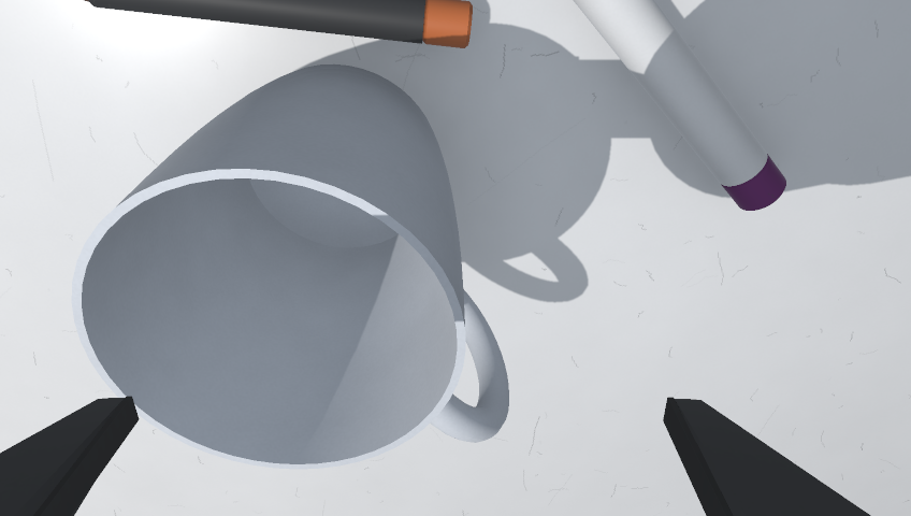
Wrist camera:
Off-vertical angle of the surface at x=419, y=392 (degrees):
0°
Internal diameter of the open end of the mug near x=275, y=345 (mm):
79 mm
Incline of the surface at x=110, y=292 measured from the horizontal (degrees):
90°
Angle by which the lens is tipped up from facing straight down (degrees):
33°
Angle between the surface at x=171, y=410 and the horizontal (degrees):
90°
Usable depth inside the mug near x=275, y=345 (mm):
95 mm
